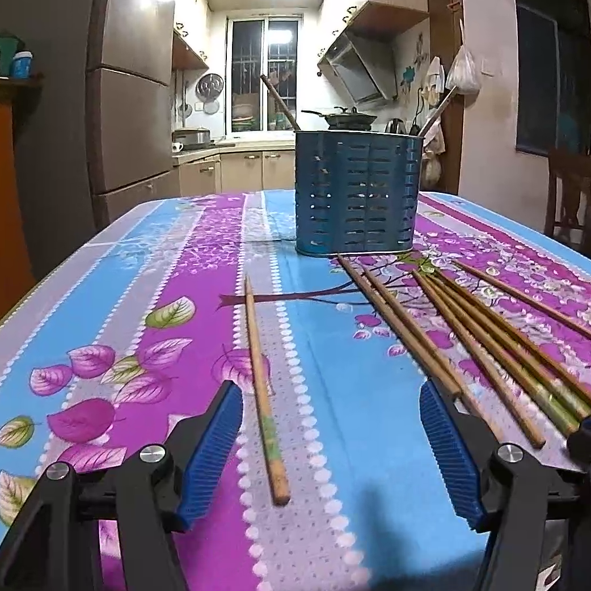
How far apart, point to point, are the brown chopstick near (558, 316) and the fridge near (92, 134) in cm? 100.9
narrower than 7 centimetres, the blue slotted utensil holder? no
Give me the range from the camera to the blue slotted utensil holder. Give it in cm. 36.2
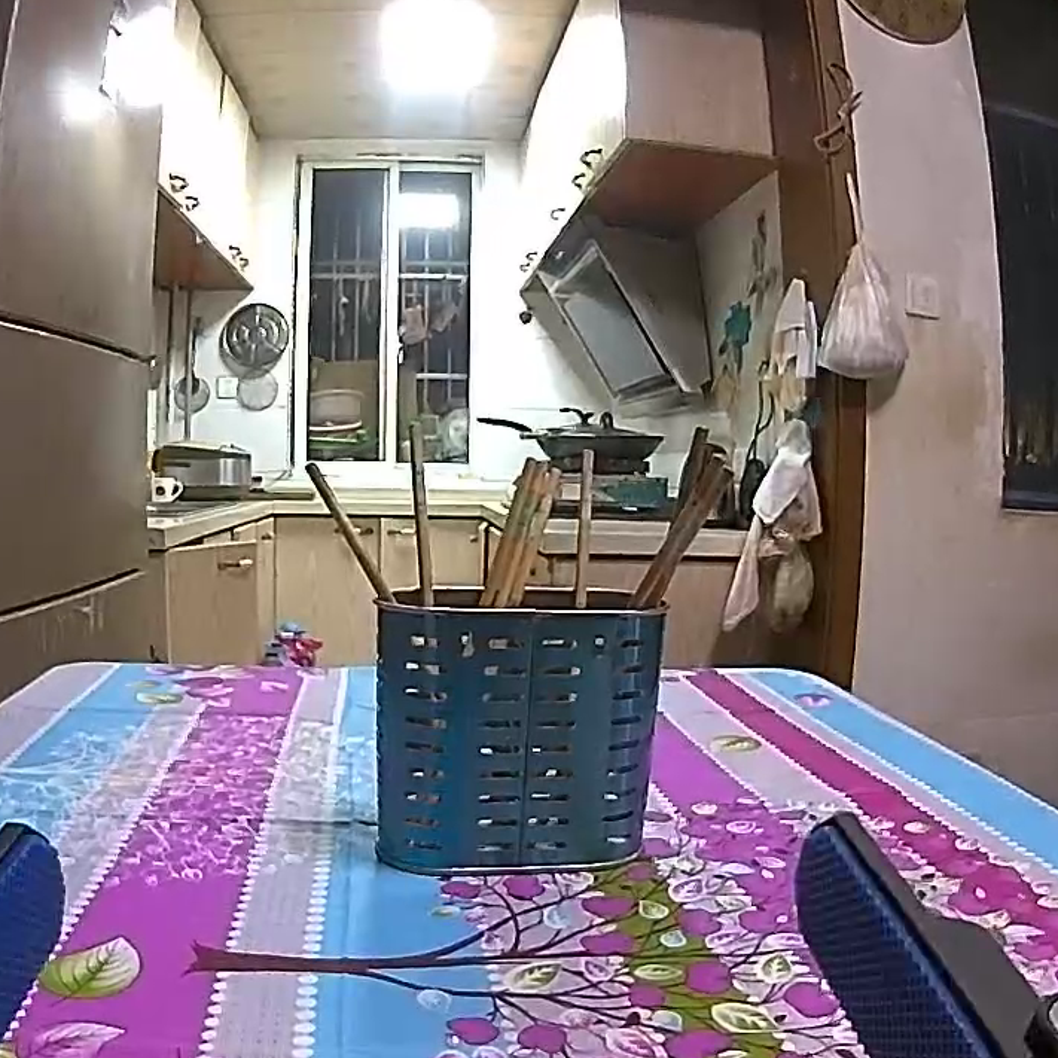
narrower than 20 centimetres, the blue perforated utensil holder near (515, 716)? yes
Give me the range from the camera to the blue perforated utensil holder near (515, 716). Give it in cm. 44.9
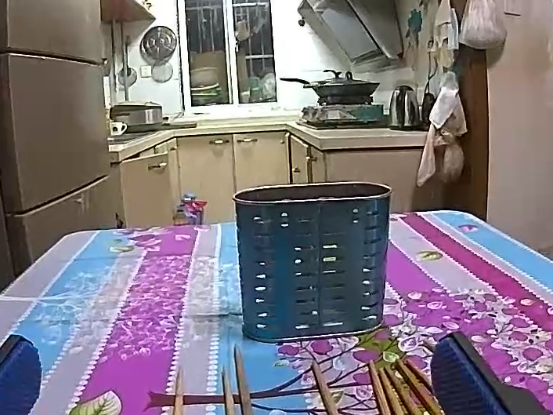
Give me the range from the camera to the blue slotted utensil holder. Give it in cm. 43.6
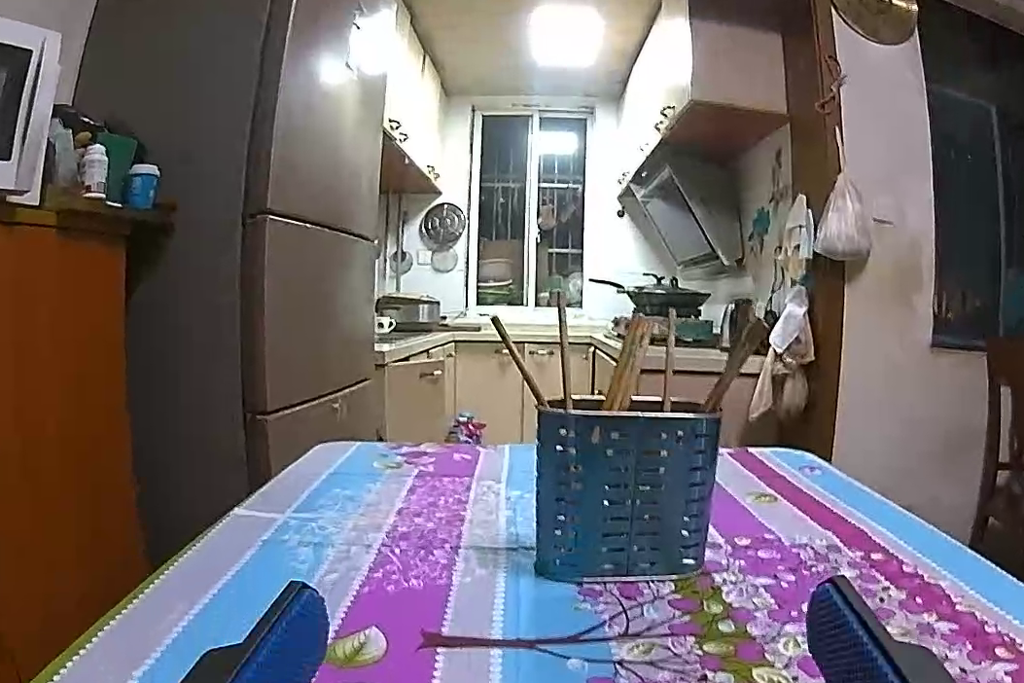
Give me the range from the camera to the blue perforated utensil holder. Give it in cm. 46.2
